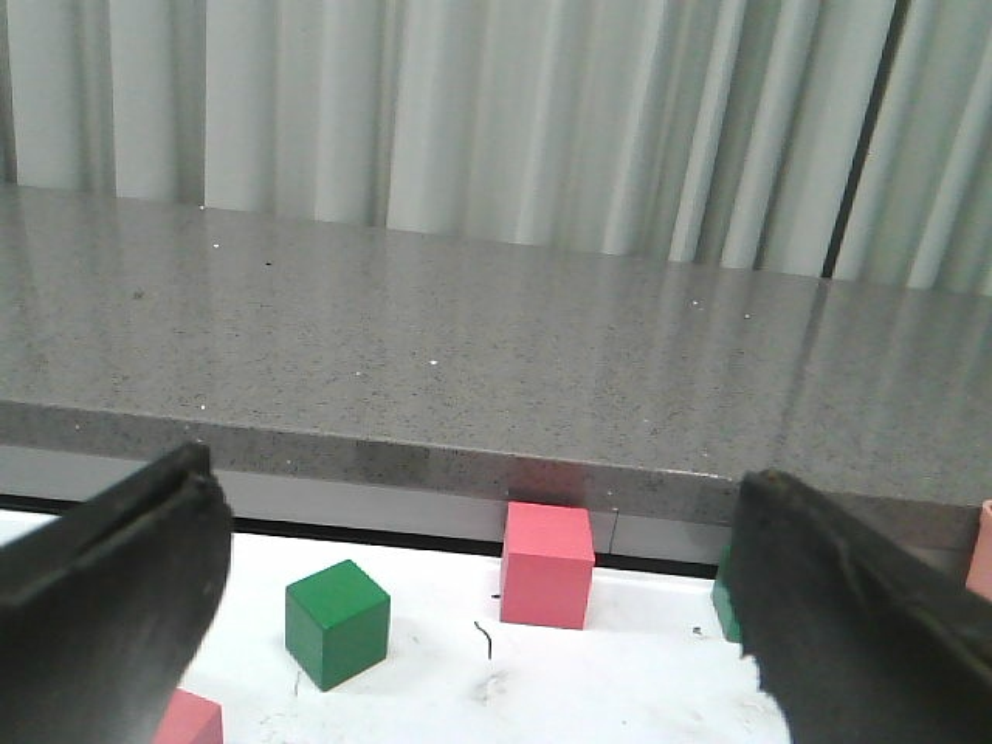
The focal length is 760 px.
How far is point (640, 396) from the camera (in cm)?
68.4
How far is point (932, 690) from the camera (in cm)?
6.8
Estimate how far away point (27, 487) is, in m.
0.595
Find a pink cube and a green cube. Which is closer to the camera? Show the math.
Pink cube: pixel (546, 572), depth ≈ 51.9 cm
Green cube: pixel (335, 608), depth ≈ 46.3 cm
Comparison: 46.3 < 51.9
Closer to the camera: green cube
